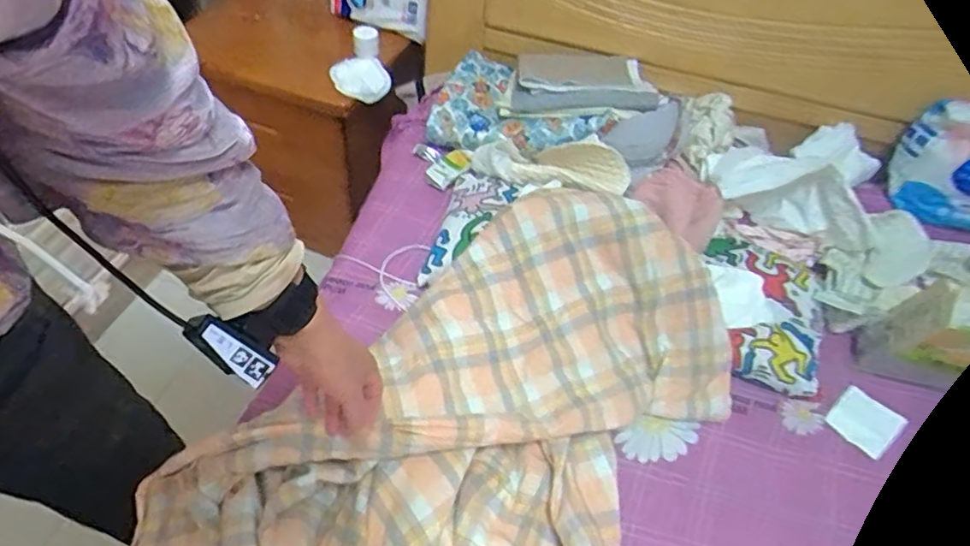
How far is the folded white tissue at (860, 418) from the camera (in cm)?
79.4
